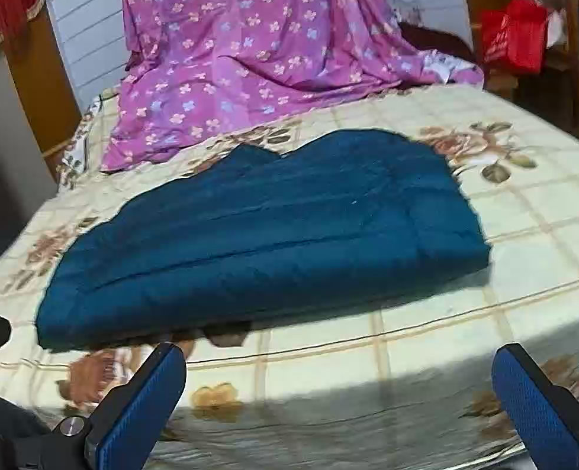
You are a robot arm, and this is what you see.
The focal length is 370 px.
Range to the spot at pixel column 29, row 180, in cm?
165.7 cm
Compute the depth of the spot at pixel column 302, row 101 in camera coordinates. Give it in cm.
121.0 cm
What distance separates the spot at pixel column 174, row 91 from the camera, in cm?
109.2 cm
